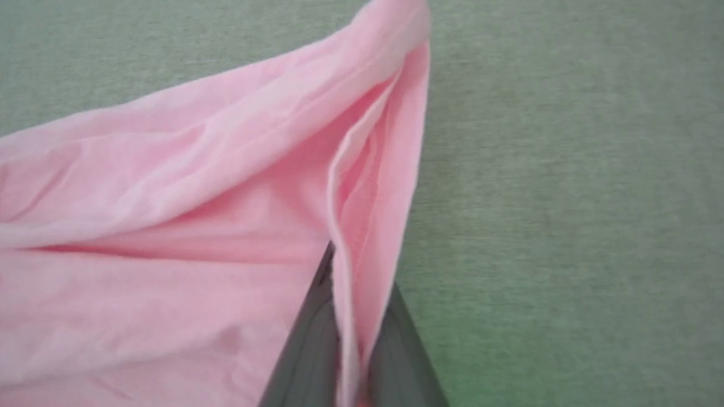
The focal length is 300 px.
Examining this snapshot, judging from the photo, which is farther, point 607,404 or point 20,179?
point 20,179

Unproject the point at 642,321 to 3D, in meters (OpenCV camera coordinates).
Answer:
(0.097, 0.041, 0.099)

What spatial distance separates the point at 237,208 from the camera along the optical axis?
0.117m

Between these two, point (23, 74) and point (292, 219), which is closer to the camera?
point (292, 219)

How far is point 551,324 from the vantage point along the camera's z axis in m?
0.100

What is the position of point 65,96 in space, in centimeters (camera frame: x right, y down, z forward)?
(-14.3, -5.2, 14.0)

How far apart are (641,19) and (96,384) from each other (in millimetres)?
279

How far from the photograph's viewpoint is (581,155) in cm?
11.6

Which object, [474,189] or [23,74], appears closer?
[474,189]

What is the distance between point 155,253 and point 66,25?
15.3 cm

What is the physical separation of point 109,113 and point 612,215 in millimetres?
213

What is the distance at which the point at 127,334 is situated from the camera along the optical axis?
108 mm

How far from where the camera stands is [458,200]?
0.113 metres

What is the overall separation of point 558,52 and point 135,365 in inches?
8.42

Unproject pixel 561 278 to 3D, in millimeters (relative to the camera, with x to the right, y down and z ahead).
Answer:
(70, 26, 104)

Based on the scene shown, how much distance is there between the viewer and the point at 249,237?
116 millimetres

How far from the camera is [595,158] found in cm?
11.5

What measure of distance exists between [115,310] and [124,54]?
122 mm

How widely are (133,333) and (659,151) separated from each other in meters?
0.214

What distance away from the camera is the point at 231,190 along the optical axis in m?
0.118

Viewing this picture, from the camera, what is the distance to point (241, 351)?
105 mm
